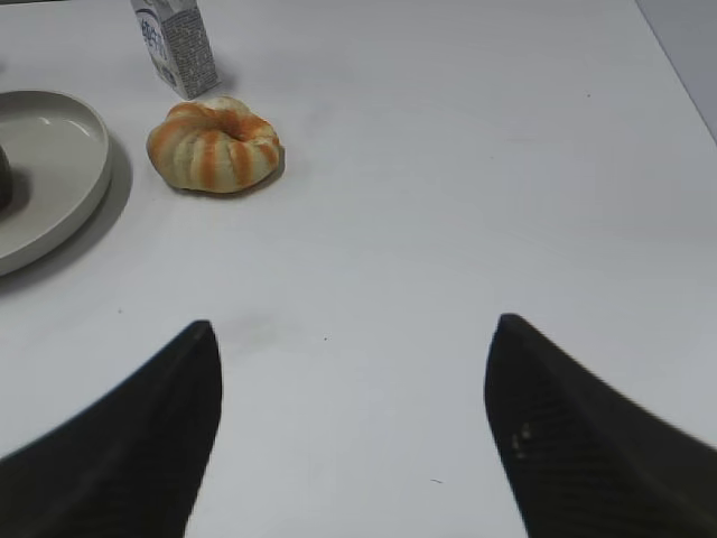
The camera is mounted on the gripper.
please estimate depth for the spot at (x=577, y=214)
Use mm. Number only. 406
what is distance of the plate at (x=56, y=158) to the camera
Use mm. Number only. 477
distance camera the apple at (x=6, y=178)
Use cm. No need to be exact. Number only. 44
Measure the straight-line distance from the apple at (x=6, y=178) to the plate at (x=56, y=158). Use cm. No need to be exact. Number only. 5
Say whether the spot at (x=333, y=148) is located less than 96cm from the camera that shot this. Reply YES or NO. YES
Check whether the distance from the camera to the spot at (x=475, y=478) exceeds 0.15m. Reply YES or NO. YES
